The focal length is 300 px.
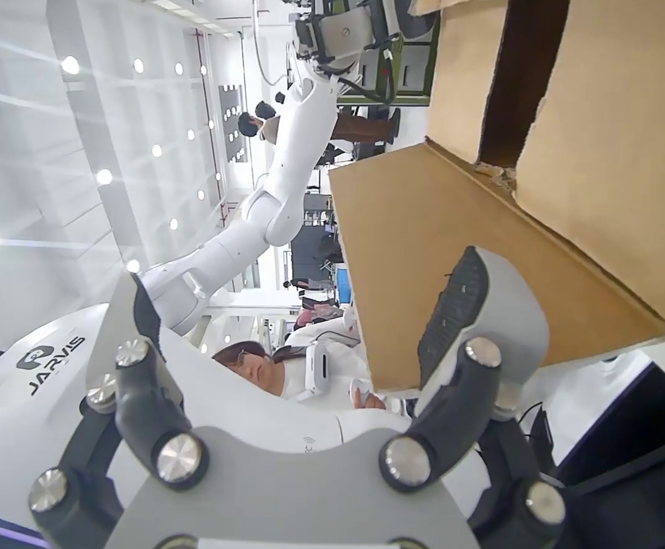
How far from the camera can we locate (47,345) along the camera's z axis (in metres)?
0.297

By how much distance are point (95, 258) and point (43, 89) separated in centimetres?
222.8

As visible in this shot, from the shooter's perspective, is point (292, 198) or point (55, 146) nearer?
point (292, 198)

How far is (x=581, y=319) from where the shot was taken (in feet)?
0.451

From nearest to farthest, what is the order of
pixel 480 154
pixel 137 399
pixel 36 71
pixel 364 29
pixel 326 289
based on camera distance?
pixel 137 399 → pixel 480 154 → pixel 364 29 → pixel 36 71 → pixel 326 289

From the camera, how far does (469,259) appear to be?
0.315ft

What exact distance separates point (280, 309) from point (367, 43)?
5.960m

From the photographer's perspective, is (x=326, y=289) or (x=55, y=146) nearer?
(x=55, y=146)

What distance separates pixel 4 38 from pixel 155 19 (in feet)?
8.510

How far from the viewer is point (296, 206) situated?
56.2 centimetres

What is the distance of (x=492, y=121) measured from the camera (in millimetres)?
218

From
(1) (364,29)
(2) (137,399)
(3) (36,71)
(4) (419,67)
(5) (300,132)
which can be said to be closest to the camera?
(2) (137,399)

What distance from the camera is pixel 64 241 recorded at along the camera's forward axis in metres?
3.499

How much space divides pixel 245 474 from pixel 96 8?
223.60 inches

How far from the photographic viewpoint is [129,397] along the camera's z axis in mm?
66

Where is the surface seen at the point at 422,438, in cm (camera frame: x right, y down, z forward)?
(1.8, 3.4, 6.6)

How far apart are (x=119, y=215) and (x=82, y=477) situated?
5531 millimetres

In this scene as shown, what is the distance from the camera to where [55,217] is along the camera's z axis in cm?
334.6

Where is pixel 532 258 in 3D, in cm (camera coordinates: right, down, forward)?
(10.4, -0.8, 16.3)

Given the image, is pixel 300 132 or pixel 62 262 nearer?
pixel 300 132

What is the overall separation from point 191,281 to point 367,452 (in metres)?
0.519

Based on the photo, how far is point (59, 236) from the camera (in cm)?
342.8

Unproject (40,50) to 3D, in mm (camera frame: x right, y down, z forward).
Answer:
(-3386, -2602, 2781)
